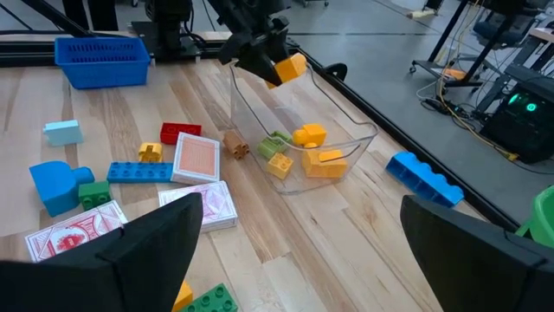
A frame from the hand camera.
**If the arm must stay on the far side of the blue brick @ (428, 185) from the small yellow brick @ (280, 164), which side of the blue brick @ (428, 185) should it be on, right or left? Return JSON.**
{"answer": "right"}

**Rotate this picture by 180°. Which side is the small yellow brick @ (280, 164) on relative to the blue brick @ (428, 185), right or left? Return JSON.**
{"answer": "right"}

